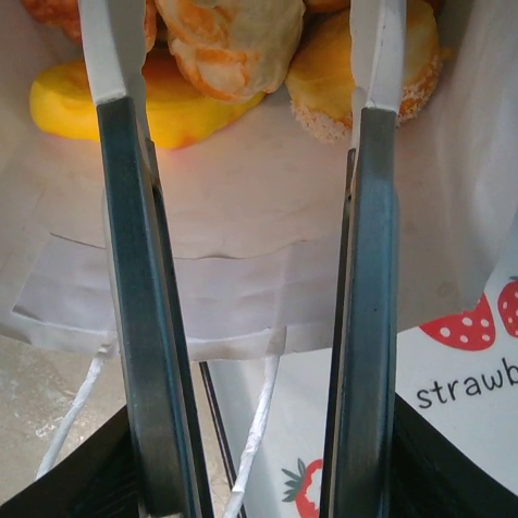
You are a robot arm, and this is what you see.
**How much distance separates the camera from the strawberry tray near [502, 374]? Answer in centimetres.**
25.9 cm

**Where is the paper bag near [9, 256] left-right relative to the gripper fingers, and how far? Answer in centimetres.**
10.3 cm left

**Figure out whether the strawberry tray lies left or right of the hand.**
right

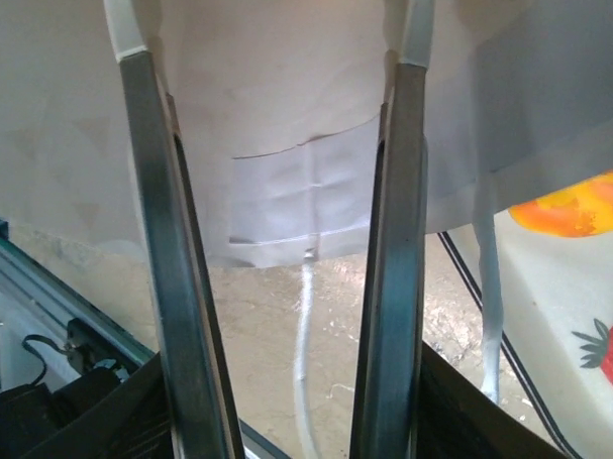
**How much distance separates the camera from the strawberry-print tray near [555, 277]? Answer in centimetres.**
19.4 cm

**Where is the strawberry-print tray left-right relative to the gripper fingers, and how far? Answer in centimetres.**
12.9 cm right

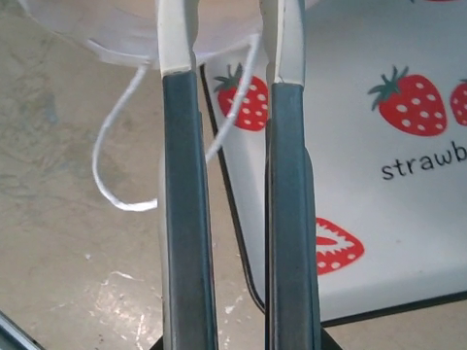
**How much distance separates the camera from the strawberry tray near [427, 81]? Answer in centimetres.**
30.3 cm

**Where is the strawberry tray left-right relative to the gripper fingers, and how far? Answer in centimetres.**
14.7 cm right

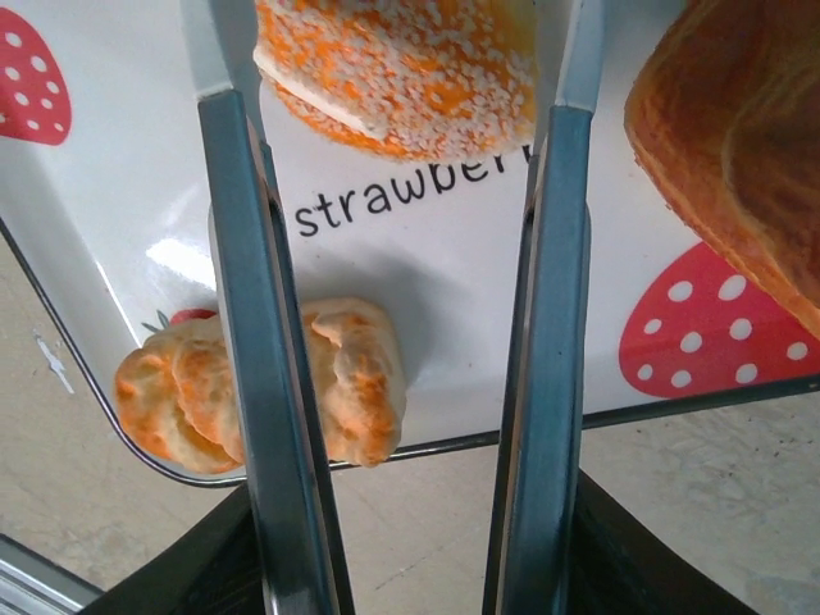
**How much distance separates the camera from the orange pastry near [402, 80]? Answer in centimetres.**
13.5 cm

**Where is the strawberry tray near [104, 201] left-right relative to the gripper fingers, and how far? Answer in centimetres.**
13.3 cm left

